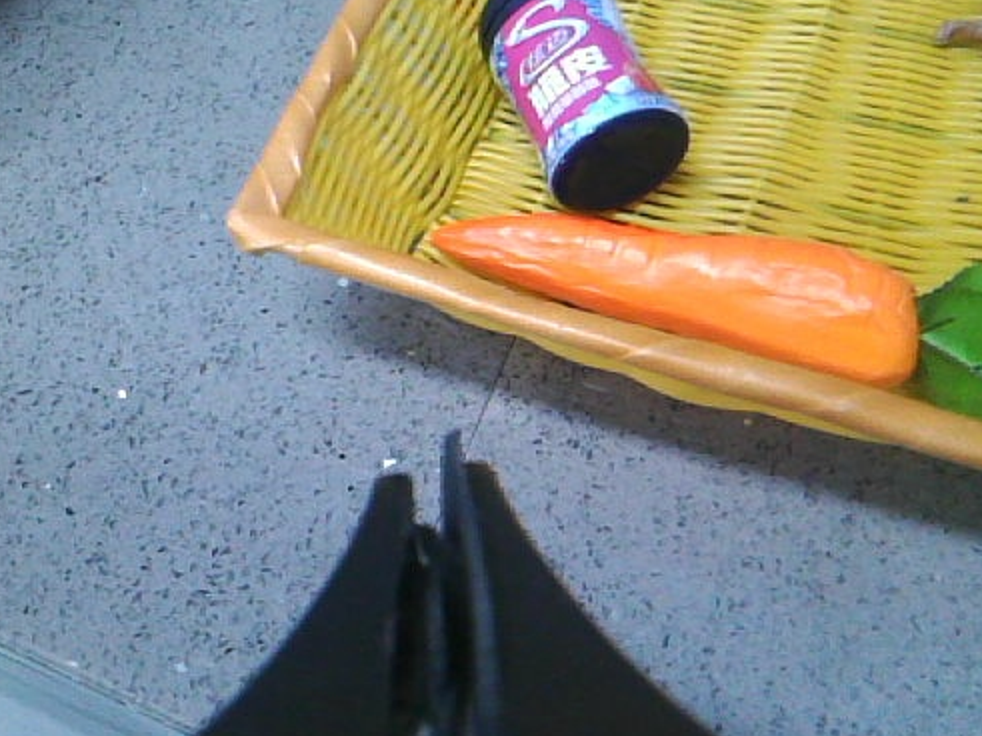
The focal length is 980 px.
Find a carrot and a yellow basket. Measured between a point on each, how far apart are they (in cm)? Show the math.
Carrot: at (795, 301), depth ≈ 27.3 cm
Yellow basket: at (879, 141), depth ≈ 35.3 cm
Gap across the image ≈ 8.1 cm
Depth gap = 35.3 - 27.3 = 8.0 cm
Straight-line distance = sqrt(gap across the image^2 + depth gap^2) = sqrt(8.1^2 + 8.0^2) = 11.4 cm
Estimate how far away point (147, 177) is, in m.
0.36
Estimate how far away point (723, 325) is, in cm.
27.9
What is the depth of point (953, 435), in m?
0.23
